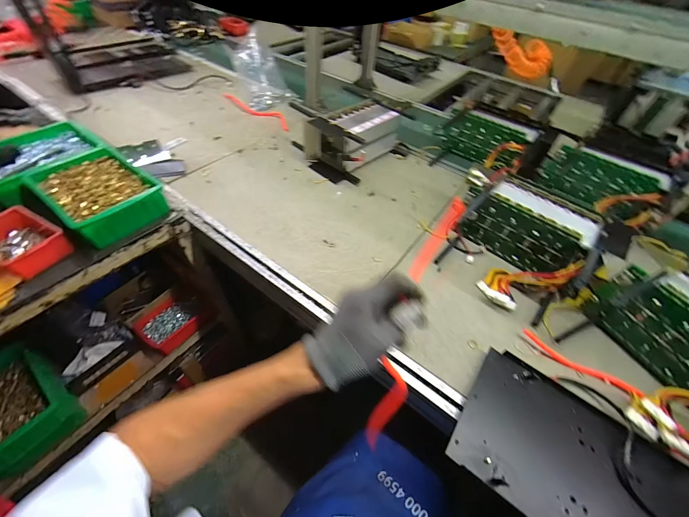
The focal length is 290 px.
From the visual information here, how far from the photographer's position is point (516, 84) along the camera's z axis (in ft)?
4.501

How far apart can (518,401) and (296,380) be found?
0.381m

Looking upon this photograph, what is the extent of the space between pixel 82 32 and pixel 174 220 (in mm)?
1685

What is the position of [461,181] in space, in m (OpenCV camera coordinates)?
(0.343, -0.227, 0.854)

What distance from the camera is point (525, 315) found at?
574 millimetres

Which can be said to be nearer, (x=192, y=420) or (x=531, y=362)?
(x=192, y=420)

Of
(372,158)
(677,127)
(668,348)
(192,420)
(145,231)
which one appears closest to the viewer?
(192,420)

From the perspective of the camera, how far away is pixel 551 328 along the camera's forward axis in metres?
0.559

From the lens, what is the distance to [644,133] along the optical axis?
0.996m

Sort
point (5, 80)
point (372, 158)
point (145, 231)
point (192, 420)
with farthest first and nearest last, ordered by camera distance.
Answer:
point (5, 80) > point (372, 158) > point (145, 231) > point (192, 420)

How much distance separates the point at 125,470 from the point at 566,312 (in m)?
0.716

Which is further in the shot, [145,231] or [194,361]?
[194,361]

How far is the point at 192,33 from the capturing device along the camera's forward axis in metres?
1.578

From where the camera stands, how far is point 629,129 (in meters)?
1.009

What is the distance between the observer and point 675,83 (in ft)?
3.361

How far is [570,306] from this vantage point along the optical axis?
599mm

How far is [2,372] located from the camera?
70.2cm

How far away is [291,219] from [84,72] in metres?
1.157

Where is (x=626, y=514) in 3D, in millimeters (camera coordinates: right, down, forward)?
(372, 337, 383)

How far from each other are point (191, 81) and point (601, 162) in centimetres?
142.5

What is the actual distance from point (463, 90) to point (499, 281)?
1266 mm

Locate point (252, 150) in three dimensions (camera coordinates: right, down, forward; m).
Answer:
(-0.277, -0.326, 0.878)

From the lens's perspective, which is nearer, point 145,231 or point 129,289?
point 145,231
